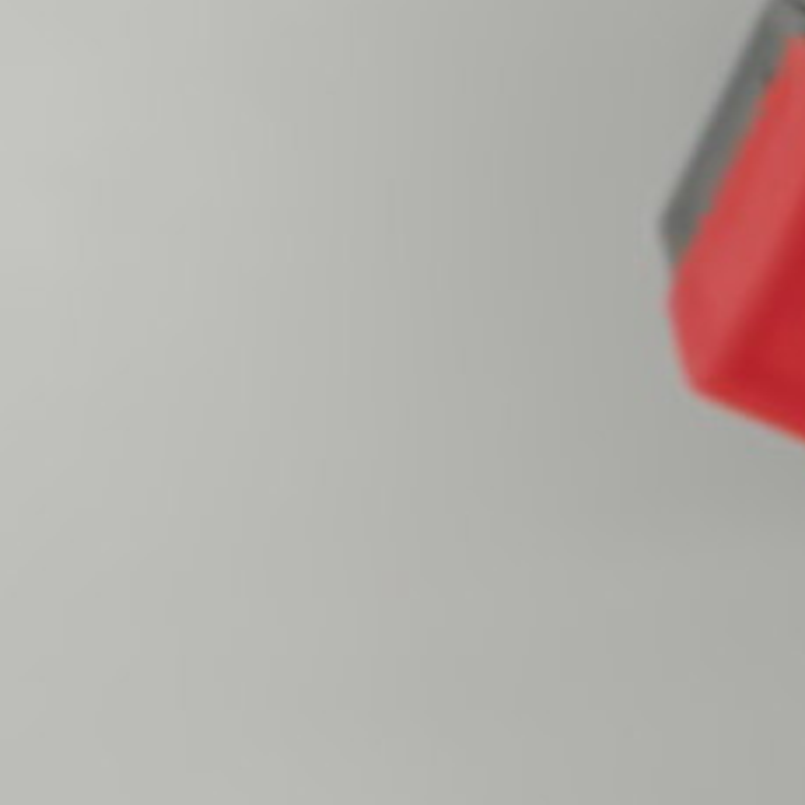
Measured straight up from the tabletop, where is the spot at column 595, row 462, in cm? Its height is 0 centimeters.
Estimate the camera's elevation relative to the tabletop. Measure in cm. The camera is at 38 centimeters.
